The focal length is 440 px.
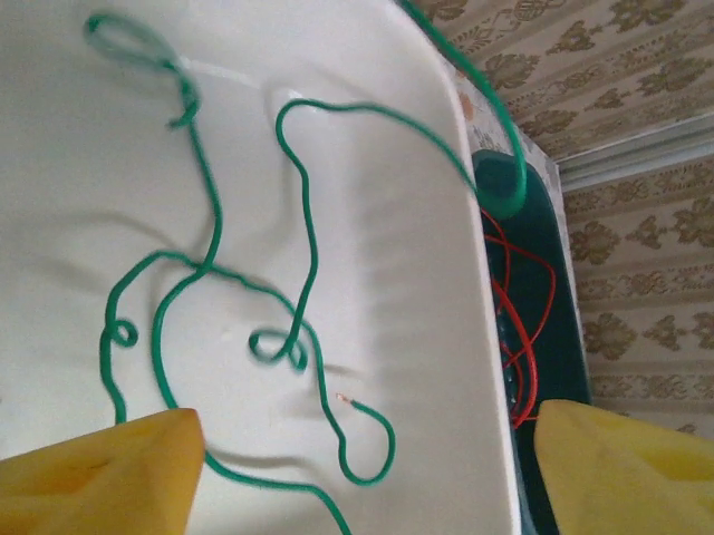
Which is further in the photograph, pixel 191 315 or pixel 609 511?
pixel 191 315

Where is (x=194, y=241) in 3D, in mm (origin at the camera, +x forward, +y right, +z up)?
(176, -67, 11)

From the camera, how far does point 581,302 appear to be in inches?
25.93

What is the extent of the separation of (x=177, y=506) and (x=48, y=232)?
0.332 ft

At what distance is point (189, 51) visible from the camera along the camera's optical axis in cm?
17.4

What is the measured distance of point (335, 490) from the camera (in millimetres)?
208

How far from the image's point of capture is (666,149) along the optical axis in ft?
1.947

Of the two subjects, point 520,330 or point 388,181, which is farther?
point 520,330

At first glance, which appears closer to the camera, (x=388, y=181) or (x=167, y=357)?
(x=167, y=357)

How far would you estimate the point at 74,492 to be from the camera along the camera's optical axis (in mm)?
62

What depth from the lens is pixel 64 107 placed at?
0.146 meters

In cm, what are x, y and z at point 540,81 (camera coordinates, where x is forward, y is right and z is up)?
(47.6, 19.8, 20.6)

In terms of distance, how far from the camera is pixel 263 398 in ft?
0.619

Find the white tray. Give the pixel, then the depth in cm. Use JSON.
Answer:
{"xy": [67, 167], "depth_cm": 14.4}

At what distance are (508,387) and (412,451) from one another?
0.196 meters

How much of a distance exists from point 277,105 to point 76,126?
9.1 cm

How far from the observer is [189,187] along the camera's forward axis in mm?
178

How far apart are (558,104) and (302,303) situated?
1.513ft
